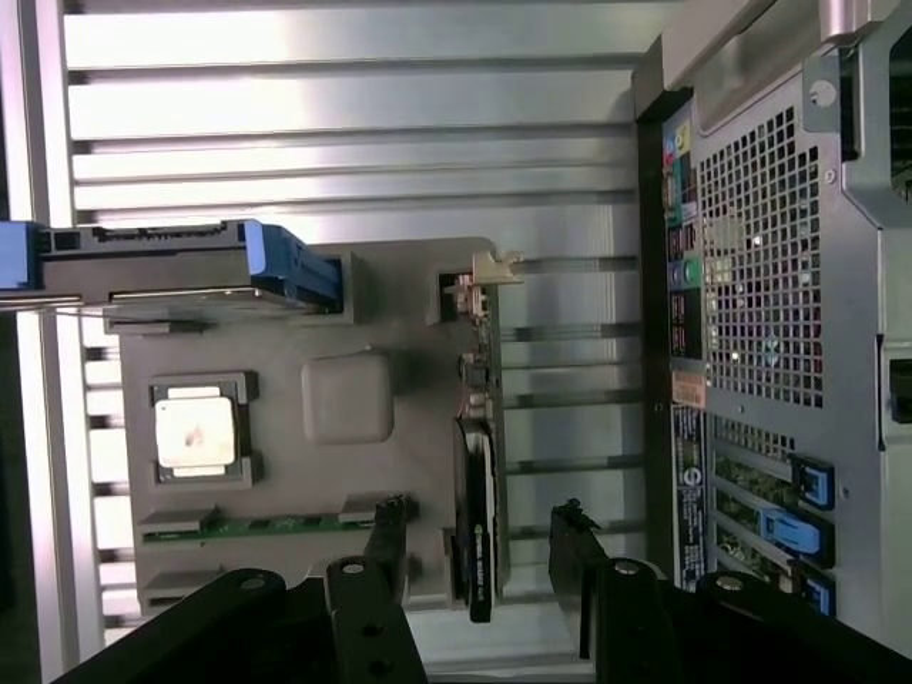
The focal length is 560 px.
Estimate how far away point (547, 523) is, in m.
0.34
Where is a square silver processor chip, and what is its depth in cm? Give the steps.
Pixel: (194, 426)
Edges: (195, 396), (195, 476)
Span in the image = 476 - 396 = 80 px
Actual span ≈ 4.5 cm
Distance from the camera = focal length * actual span / span in the image = 560 * 4.5 / 80 = 31.5 cm
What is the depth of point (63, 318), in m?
0.33
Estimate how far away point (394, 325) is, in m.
0.33
